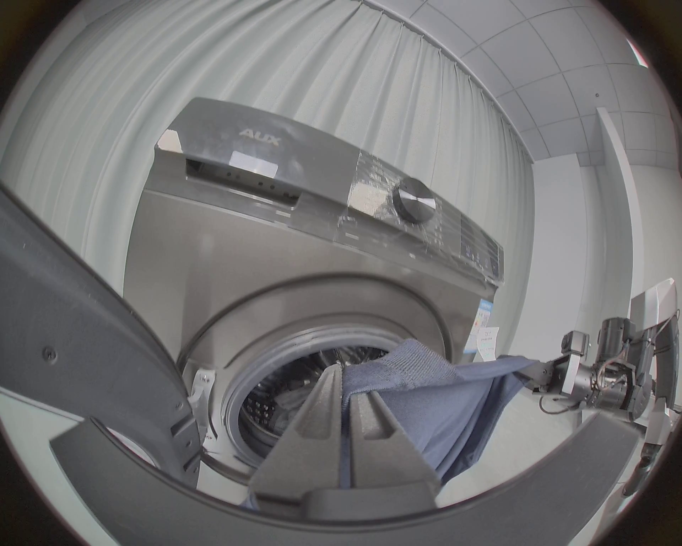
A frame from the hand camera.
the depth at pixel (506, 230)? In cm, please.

Around 123.8cm.

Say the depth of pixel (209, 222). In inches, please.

Estimated at 5.8in.

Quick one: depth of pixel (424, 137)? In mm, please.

851mm.

